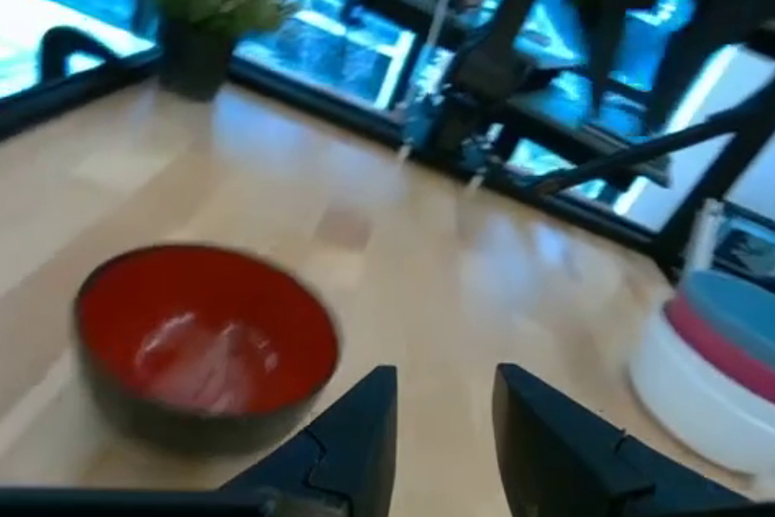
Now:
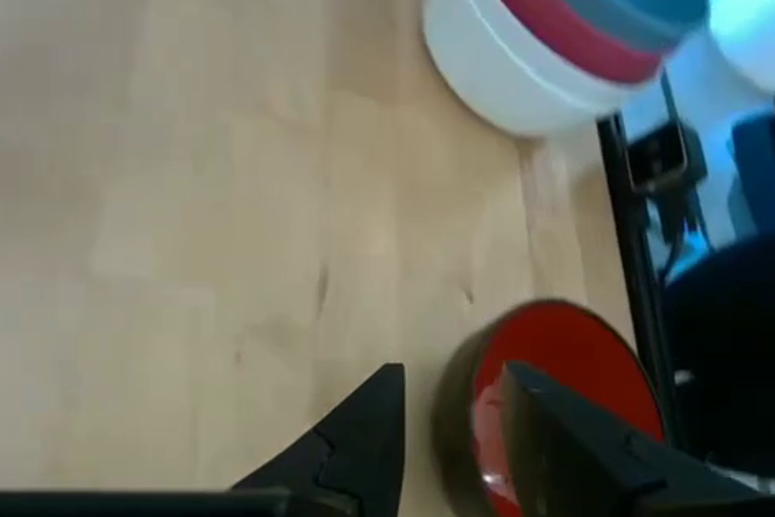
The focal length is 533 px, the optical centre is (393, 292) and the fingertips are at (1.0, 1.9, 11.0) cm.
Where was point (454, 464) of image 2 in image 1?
out of view
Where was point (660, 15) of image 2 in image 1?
out of view
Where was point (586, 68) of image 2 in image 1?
out of view
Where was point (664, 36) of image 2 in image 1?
out of view
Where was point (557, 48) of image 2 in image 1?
[760, 393]
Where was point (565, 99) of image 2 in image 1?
out of view
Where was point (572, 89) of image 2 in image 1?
out of view
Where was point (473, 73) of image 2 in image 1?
[686, 413]
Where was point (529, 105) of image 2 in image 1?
[744, 442]
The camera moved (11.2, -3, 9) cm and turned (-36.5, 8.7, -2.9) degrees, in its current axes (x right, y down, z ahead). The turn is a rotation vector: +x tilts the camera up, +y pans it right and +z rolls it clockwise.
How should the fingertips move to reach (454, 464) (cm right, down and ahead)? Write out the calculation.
Match in image 1: out of view, so can't triangulate
Depth ≈ 20.8 cm
Right of the camera = (x − centre x) × depth ÷ focal length = (454 − 393) × 20.8 ÷ 533 = 2.4 cm
Down from the camera = (y − centre y) × depth ÷ focal length = (464 − 292) × 20.8 ÷ 533 = 6.7 cm
Offset = (right, down, depth) − fingertips = (2.4, 6.7, 20.8) − (1.0, 1.9, 11.0) = (1.4, 4.8, 9.8) cm
Would closing now pinch that exact spot? no
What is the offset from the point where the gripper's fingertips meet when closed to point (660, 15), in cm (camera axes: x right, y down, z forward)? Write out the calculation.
Match in image 1: out of view, so can't triangulate
Depth ≈ 27.7 cm
Right of the camera ≈ 14.1 cm
Down from the camera ≈ -14.6 cm
Offset = (right, down, depth) − fingertips = (14.1, -14.6, 27.7) − (1.0, 1.9, 11.0) = (13.1, -16.5, 16.7) cm
Would closing now pinch that exact spot? no
